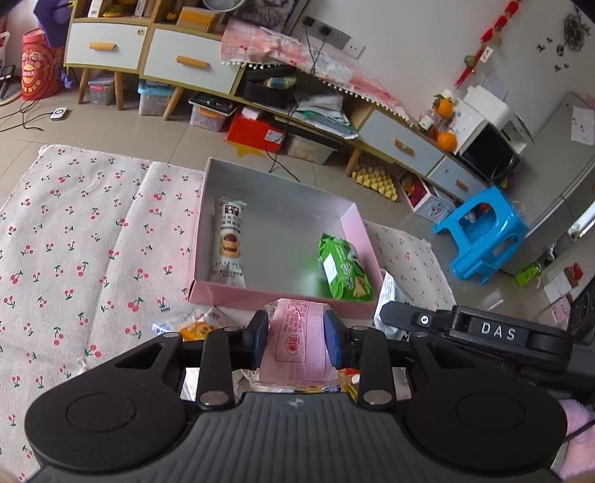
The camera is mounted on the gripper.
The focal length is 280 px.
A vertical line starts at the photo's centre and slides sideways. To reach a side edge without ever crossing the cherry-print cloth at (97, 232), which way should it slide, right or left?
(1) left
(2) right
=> (2)
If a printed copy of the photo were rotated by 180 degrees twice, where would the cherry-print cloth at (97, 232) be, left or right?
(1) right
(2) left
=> (2)
